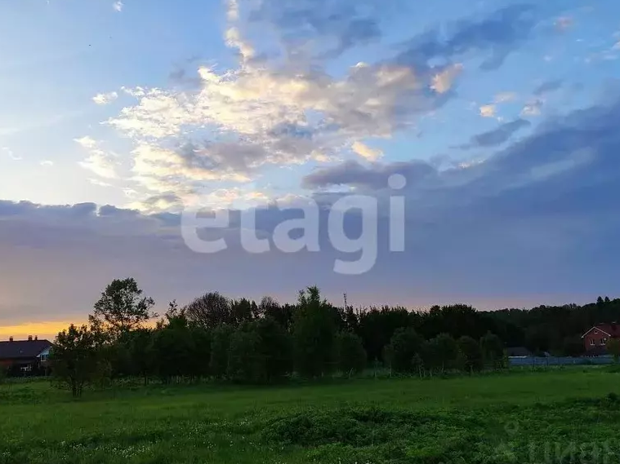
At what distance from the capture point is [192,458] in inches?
550

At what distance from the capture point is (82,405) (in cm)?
3294

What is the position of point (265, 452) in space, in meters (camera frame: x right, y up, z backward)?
(-1.10, -5.41, -15.05)

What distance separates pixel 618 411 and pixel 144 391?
117 ft

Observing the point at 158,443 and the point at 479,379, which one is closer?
the point at 158,443

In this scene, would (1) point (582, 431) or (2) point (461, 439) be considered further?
(1) point (582, 431)

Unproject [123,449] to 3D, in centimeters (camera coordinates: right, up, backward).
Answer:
(-473, -556, -1553)

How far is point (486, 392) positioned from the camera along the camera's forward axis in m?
33.5

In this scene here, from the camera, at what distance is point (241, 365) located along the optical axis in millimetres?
52440

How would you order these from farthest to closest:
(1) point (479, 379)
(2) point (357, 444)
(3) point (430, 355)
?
1. (3) point (430, 355)
2. (1) point (479, 379)
3. (2) point (357, 444)

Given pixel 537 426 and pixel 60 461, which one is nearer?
pixel 60 461

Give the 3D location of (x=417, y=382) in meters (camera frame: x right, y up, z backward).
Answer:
(8.63, -12.22, -50.00)

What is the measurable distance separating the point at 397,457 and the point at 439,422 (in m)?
7.50

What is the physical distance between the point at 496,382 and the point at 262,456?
1360 inches

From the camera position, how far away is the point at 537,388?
36.1m

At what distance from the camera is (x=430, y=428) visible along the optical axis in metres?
17.8

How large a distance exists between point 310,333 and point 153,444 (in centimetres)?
4096

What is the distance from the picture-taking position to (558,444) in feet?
39.9

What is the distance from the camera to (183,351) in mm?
58537

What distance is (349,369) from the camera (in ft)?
196

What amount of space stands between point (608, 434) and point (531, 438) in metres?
2.83

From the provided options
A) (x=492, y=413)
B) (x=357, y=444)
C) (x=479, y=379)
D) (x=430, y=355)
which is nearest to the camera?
(x=357, y=444)

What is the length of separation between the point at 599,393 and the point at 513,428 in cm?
1521
